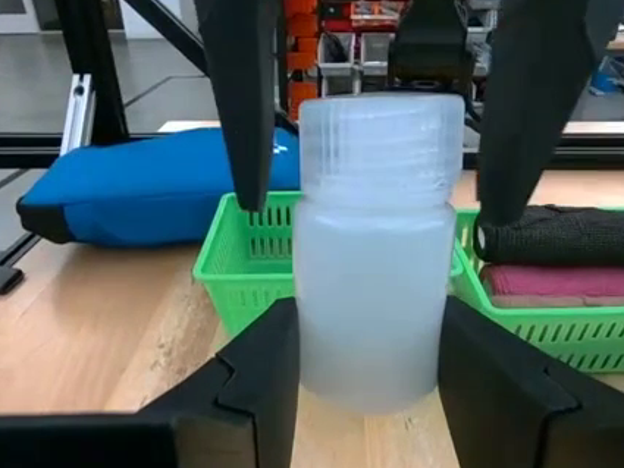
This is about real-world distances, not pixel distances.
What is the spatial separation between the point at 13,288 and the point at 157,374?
0.160 metres

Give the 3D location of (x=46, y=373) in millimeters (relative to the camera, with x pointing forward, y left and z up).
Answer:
(279, 157, -82)

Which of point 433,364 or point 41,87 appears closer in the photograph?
point 433,364

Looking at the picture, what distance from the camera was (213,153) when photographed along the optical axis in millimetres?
418

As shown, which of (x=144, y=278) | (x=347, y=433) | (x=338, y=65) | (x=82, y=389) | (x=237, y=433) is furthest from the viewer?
(x=338, y=65)

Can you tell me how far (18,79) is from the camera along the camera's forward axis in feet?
12.847

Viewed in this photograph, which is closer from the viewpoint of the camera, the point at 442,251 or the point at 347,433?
the point at 442,251

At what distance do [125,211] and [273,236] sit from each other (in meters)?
0.115

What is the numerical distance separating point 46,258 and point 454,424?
1.277ft

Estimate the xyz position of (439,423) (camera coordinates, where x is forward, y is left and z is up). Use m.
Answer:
(0.242, -0.066, -0.098)

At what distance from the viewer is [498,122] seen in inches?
3.58

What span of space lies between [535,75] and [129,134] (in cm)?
57.9

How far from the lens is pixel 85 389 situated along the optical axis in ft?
0.877

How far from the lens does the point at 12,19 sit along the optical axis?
4.979 metres

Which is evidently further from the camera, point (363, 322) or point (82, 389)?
point (82, 389)

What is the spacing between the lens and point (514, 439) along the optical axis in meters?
0.067

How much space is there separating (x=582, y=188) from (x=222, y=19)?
1.621ft

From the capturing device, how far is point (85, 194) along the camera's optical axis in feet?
1.161

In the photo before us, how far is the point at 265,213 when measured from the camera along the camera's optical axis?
34.1 cm

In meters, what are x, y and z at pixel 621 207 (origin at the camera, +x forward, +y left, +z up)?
(0.303, -0.202, 0.017)

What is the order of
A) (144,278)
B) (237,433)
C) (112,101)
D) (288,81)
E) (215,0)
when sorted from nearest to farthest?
1. (237,433)
2. (215,0)
3. (144,278)
4. (112,101)
5. (288,81)

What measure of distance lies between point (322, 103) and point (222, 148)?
0.358 m

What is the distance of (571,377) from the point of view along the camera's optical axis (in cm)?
6.6
